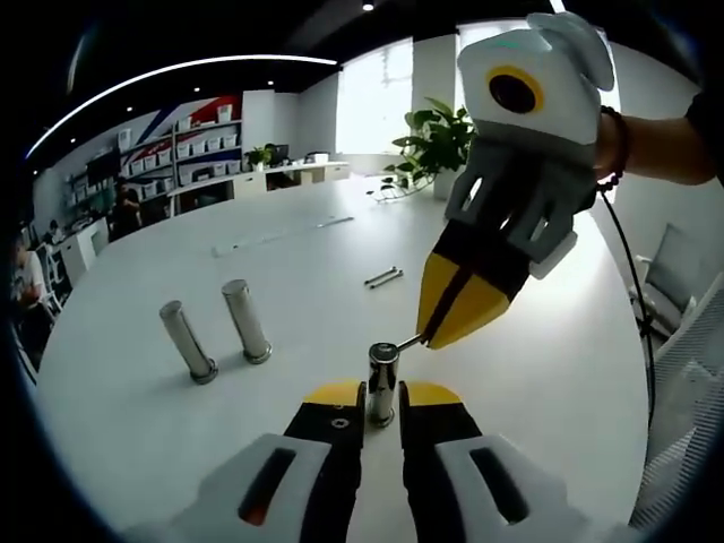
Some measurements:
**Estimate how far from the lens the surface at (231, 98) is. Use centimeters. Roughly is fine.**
352 cm

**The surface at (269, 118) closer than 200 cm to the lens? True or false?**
false

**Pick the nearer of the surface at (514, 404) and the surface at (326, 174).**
the surface at (514, 404)

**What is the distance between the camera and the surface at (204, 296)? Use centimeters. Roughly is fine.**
23 cm

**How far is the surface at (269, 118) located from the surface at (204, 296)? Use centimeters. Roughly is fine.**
583 cm

